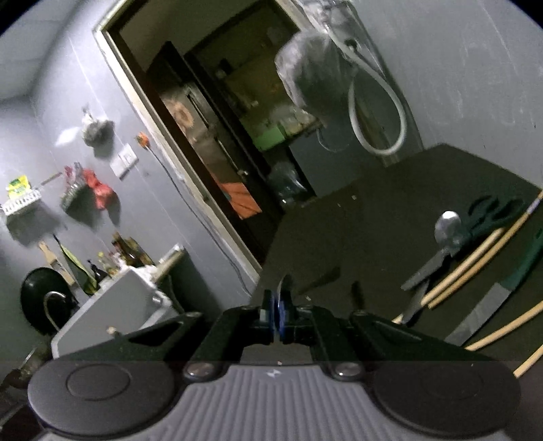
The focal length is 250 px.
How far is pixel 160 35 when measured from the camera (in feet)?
4.394

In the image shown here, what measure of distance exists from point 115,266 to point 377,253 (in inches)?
52.64

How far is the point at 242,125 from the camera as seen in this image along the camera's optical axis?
198.7 centimetres

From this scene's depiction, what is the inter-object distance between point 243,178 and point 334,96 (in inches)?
47.00

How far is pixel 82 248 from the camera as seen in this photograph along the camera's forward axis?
112.8 cm

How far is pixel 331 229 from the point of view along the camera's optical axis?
1.517 feet

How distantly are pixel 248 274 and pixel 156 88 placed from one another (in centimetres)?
158.1

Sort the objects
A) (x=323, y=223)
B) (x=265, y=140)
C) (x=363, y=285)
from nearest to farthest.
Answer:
(x=363, y=285) → (x=323, y=223) → (x=265, y=140)

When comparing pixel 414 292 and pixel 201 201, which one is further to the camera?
pixel 201 201

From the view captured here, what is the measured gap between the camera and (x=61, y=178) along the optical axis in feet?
3.524

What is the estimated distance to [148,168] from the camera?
98.0 cm

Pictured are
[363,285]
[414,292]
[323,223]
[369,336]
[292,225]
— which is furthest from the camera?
[292,225]

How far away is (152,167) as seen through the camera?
0.977 metres

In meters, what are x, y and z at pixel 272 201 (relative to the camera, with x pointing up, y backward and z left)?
(0.244, -1.791, 0.017)

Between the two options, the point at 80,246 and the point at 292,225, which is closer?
the point at 292,225

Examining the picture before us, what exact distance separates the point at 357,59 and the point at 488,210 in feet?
1.804

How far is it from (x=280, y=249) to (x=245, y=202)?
1365 millimetres

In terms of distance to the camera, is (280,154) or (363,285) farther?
(280,154)

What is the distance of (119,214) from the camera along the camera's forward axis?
3.727ft

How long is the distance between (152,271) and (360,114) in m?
1.029

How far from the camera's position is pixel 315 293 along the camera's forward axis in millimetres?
325

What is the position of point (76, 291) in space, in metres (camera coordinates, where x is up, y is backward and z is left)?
(-0.292, -1.002, 1.049)

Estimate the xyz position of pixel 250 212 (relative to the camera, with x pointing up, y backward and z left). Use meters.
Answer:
(0.176, -1.861, 0.181)
